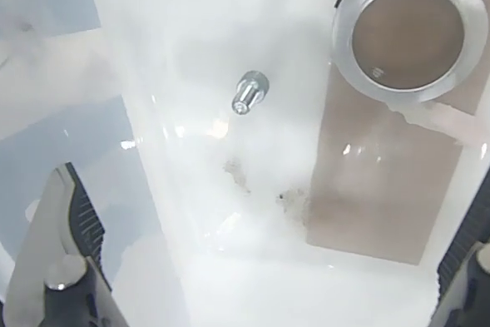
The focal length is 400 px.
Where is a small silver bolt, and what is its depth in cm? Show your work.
Pixel: (249, 90)
Edges: (235, 113), (262, 72)
Size in the image = √((262 - 235)² + (113 - 72)²) = 49 px
Real size ≈ 2.0 cm
Depth = focal length · real size / size in the image = 400 · 2.0 / 49 = 16.3 cm
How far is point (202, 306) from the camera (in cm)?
29.1
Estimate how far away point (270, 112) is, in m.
0.178
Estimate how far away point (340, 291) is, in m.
0.247
